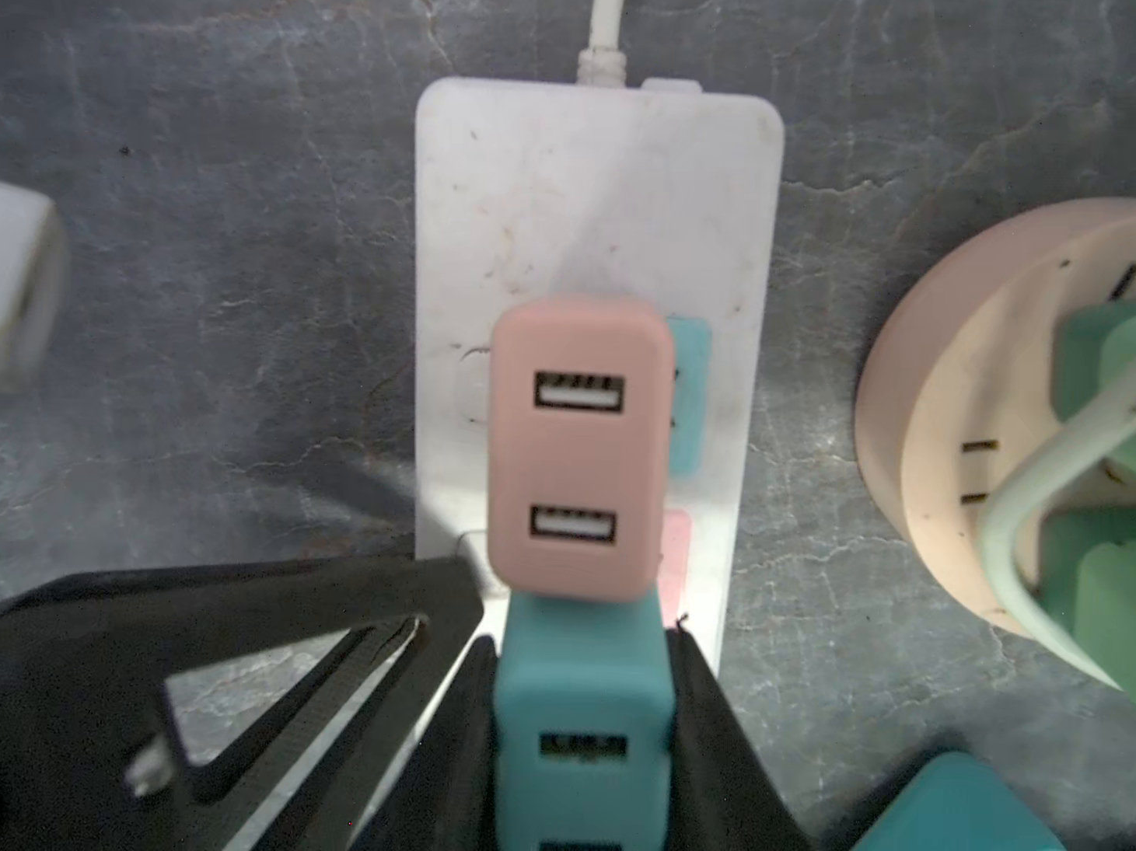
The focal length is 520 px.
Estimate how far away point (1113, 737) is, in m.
0.171
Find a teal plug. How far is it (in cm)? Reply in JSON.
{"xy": [582, 697], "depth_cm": 7.1}
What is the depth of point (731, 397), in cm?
12.0
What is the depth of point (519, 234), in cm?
11.3
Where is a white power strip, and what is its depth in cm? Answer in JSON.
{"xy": [578, 188], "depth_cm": 11.1}
